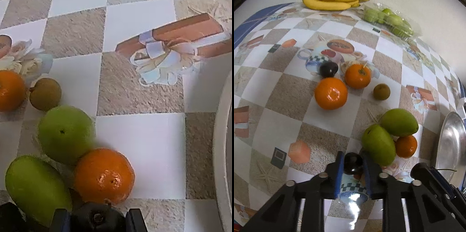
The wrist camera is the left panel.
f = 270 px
1. Estimate the extra distance from the camera to the point at (x=112, y=51) compared with the orange at (x=104, y=175). I need it in cm. A rough figure will do. Leave out the unit.
8
2. How far does the point at (x=72, y=92) lie from the point of view of this shot in cm? A rough figure will do. Leave out the unit.
22
3. Which of the point at (x=172, y=114) or the point at (x=94, y=67) is the shorter distance from the camera?
point at (x=172, y=114)
4. How much farther than the point at (x=185, y=117) is the point at (x=6, y=66) from the camera in cm? A rough figure will do. Leave out the unit.
7
5. Say the depth of the point at (x=168, y=4). I need it in cm. A rough figure will do. Leave out the unit.
24
